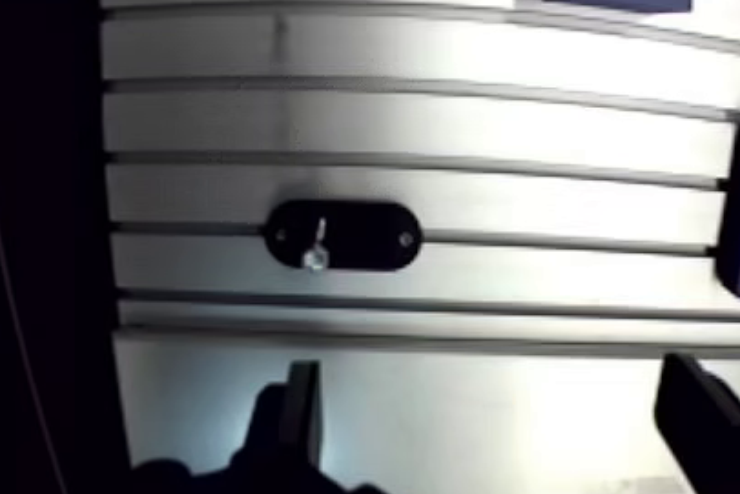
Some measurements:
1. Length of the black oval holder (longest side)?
4.2 in.
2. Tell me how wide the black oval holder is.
1.7 in.
